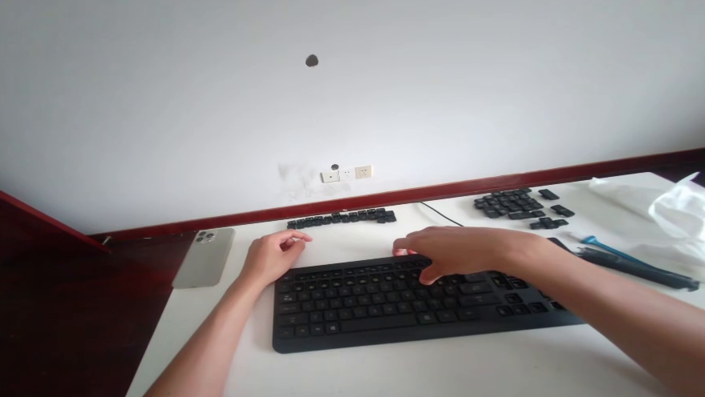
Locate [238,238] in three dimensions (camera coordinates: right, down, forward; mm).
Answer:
(-227, 103, 462)

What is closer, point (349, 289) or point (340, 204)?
point (349, 289)

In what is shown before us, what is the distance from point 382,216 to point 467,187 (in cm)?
122.3

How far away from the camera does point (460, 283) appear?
12.83 inches

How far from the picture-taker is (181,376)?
201 mm

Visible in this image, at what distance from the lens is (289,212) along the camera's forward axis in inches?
60.20

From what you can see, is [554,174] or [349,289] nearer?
[349,289]

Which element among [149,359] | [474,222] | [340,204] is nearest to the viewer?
[149,359]

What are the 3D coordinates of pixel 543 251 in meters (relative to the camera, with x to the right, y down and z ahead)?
(0.165, 0.061, 0.226)

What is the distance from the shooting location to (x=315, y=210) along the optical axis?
1.440 meters

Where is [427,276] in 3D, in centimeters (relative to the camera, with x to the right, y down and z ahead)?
(9.7, 13.3, 31.8)

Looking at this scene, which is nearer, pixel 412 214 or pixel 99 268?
pixel 412 214

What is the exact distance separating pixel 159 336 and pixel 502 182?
179.9 centimetres

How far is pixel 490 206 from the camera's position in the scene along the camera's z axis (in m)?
0.481

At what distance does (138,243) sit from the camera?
158.0cm

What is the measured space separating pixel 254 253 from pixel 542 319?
0.386 meters

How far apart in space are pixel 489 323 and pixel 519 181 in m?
1.598

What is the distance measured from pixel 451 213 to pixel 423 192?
97.8 cm

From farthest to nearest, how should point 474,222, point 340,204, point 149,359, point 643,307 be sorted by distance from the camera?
point 340,204 > point 474,222 > point 149,359 > point 643,307

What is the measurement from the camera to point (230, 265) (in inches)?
15.89

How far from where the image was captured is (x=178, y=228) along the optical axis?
1.645 metres

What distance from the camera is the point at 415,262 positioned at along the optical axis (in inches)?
14.30

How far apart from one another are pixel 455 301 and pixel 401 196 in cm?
110.5
